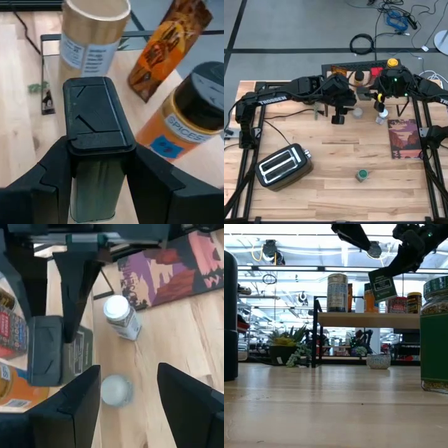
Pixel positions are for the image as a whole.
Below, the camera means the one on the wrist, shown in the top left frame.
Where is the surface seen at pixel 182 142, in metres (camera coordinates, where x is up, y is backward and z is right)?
(-0.025, -0.170, 0.055)

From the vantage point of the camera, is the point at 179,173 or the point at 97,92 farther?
the point at 97,92

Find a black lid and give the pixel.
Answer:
(95, 118)

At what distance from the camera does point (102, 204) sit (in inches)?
4.70

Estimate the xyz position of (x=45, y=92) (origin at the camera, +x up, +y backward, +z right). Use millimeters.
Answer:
(40, -411, -140)

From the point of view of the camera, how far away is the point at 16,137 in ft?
1.12

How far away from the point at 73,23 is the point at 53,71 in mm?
106

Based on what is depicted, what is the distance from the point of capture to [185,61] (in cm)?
194.0

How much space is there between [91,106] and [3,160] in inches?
11.30

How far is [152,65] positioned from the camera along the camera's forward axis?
25.2 centimetres

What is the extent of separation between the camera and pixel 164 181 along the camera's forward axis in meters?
0.07

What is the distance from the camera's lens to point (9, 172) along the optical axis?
30.8 cm

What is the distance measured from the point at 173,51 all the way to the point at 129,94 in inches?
3.04

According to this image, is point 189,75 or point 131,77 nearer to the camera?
point 189,75

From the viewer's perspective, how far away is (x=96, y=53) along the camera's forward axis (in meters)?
0.18

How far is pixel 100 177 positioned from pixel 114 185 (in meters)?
0.01

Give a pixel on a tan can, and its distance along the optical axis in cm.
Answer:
[92,31], 16.7 cm

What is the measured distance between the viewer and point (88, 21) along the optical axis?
0.16 metres

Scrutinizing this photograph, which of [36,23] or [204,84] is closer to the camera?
[204,84]
